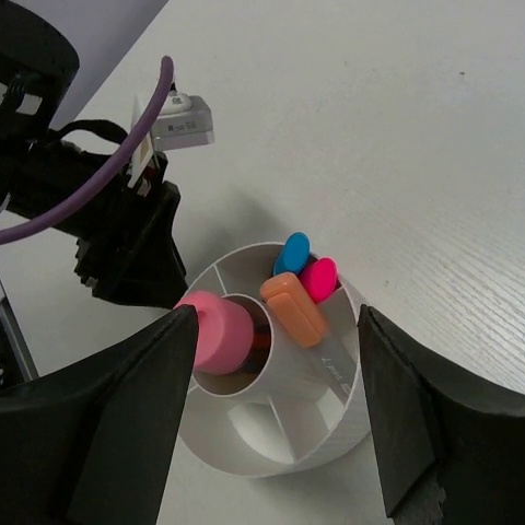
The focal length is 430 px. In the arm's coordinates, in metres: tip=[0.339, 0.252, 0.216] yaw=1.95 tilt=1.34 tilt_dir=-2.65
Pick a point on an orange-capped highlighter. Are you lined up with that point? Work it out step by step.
Orange-capped highlighter: pixel (284, 294)
Where the gripper would land if lowered vertically: (408, 392)
Offset right in the image: about -0.035 m
Offset up in the image: about 0.037 m
Image right, in the arm's axes = (cos(yaw), sin(yaw)) = (cos(1.95), sin(1.95)) = (-0.370, 0.929)
Image up, in the arm's axes = (-sin(yaw), cos(yaw)) = (-0.929, -0.370)
Move = offset right * image right + offset up * image up = -0.035 * (-0.370, 0.929) + 0.037 * (-0.929, -0.370) = (-0.021, -0.046) m
Target = tip + move = (0.339, 0.252) + (-0.021, -0.046) = (0.318, 0.206) m
Length of the move = sqrt((-0.021)^2 + (-0.046)^2) = 0.051 m
Lined up (within 0.02 m)? 0.051 >= 0.02, so no
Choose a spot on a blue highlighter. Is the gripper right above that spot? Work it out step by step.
Blue highlighter: pixel (293, 256)
Where the gripper would land if lowered vertically: (408, 392)
Offset right in the image: about -0.033 m
Offset up in the image: about 0.064 m
Image right, in the arm's axes = (cos(yaw), sin(yaw)) = (cos(1.95), sin(1.95)) = (-0.370, 0.929)
Image up, in the arm's axes = (-sin(yaw), cos(yaw)) = (-0.929, -0.370)
Move = offset right * image right + offset up * image up = -0.033 * (-0.370, 0.929) + 0.064 * (-0.929, -0.370) = (-0.047, -0.054) m
Target = tip + move = (0.339, 0.252) + (-0.047, -0.054) = (0.292, 0.198) m
Length of the move = sqrt((-0.047)^2 + (-0.054)^2) = 0.072 m
Lined up (within 0.02 m)? 0.072 >= 0.02, so no
